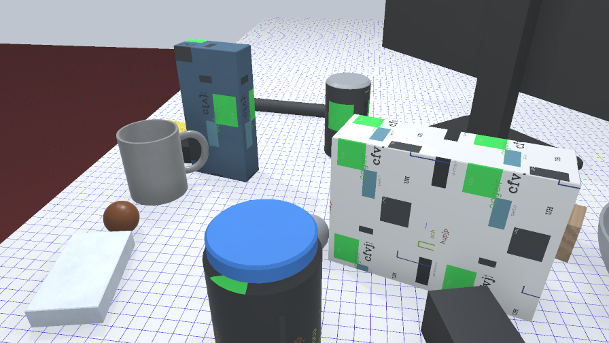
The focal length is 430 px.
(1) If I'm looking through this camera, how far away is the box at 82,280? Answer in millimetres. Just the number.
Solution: 415
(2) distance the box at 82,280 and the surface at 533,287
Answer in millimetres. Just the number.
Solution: 415
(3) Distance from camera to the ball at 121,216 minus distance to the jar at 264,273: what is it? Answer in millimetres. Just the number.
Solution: 219
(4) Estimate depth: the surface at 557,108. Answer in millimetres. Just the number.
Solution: 850
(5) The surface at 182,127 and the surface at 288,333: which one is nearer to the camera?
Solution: surface at 288,333
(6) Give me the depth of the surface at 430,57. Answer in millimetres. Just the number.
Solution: 746
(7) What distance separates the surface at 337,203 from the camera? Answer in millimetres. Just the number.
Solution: 428
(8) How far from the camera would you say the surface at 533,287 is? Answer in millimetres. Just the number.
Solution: 378
